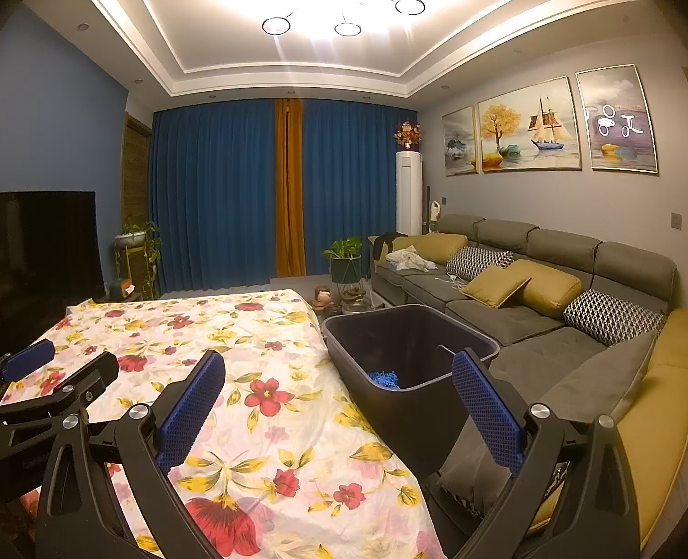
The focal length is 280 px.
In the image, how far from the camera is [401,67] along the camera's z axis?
2.500m

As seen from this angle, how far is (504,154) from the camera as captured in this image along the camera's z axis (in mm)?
2143

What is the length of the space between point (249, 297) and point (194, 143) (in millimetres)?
3119

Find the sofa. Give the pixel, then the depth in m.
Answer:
[508,322], 1.354 m

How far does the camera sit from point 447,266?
2492 mm

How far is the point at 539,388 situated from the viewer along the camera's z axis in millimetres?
759

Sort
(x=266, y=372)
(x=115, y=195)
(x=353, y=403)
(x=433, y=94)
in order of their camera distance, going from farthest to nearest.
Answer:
(x=433, y=94), (x=115, y=195), (x=266, y=372), (x=353, y=403)

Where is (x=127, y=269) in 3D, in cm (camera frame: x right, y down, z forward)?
(-190.5, -8.6, 191.0)

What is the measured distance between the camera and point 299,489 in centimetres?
20.8

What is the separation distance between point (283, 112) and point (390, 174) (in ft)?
5.451

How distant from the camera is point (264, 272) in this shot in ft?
11.313

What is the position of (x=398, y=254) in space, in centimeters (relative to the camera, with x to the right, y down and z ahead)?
(54.0, -24.5, 269.7)

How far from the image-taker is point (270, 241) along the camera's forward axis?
3.386m

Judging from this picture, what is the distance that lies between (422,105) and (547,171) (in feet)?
7.280

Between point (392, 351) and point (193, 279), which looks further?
point (193, 279)

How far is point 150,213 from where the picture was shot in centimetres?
282.3

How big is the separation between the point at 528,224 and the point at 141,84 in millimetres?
3927

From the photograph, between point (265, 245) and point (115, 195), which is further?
point (265, 245)
